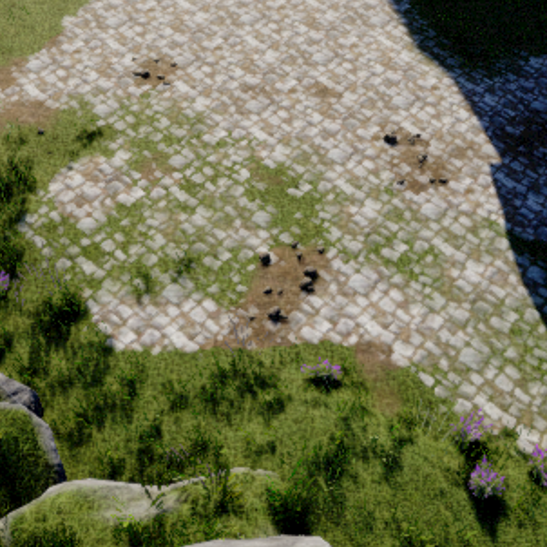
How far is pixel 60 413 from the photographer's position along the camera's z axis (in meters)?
10.6

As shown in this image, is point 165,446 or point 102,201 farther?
point 102,201

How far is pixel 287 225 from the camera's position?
13.4m

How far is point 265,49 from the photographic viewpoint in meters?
17.4

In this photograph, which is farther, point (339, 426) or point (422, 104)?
point (422, 104)

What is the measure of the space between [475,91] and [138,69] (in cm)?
929

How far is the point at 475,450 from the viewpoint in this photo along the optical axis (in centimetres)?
956

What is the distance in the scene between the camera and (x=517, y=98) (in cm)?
1653

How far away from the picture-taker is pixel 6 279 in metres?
12.3

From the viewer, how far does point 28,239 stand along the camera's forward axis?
1308 cm

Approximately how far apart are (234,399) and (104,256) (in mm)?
4538

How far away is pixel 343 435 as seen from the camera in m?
9.55

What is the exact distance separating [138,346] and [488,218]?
27.5 feet

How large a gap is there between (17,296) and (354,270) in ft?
23.3

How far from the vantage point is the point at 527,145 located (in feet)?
49.6

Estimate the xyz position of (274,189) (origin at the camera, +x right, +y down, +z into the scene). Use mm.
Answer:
(46, -1913, 14068)

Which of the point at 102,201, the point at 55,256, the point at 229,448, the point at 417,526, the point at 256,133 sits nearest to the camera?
the point at 417,526

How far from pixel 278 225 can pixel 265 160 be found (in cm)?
212

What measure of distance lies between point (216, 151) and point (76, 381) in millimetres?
6760

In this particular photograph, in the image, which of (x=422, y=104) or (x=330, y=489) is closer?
(x=330, y=489)

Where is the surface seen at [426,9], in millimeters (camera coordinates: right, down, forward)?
(4852, -8143, 19153)

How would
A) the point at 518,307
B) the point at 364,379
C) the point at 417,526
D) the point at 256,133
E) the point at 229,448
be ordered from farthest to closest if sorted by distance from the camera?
1. the point at 256,133
2. the point at 518,307
3. the point at 364,379
4. the point at 229,448
5. the point at 417,526

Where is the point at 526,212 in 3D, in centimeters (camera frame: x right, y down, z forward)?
(593, -135, 1363)
